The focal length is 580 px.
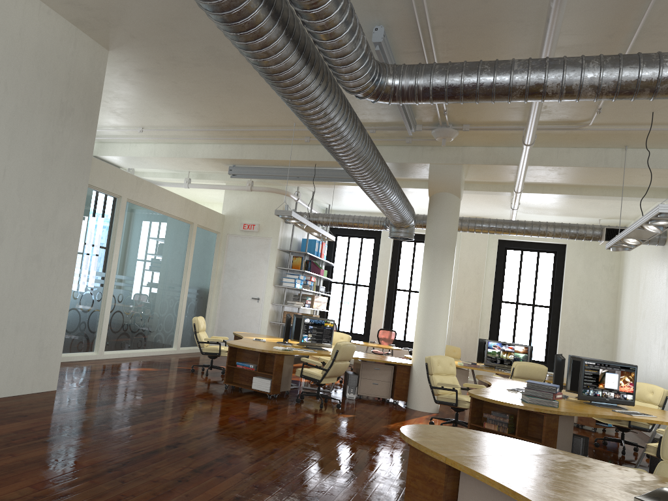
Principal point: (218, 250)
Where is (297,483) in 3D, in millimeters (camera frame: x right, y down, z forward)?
(656, 1937, 4818)

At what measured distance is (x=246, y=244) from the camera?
47.8 feet

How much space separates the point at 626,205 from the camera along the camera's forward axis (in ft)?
39.4

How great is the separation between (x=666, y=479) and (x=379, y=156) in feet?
17.2

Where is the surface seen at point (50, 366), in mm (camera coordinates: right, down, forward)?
(-2074, 1430, 7147)

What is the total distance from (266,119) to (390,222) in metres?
4.02

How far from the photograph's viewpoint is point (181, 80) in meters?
8.33

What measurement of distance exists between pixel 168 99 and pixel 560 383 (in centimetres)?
691

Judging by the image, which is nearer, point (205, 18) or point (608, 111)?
point (205, 18)

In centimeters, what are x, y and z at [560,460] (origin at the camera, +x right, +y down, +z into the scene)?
(209, 128, 353)

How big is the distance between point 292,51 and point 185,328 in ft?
32.2

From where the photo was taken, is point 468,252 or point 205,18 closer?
point 205,18

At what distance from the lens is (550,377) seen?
11.3 metres

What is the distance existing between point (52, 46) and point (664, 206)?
6.75 metres

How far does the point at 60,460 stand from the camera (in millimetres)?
4574

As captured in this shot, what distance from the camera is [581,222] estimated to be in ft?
46.9

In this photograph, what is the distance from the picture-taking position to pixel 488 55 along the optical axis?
6304mm

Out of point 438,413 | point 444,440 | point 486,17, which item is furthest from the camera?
point 438,413

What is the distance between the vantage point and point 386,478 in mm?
5319

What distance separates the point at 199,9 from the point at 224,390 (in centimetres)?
555

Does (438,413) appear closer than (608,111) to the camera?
No

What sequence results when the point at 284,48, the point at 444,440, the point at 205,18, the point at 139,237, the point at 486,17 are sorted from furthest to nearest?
the point at 139,237 > the point at 205,18 > the point at 486,17 > the point at 284,48 > the point at 444,440

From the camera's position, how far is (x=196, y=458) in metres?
5.14
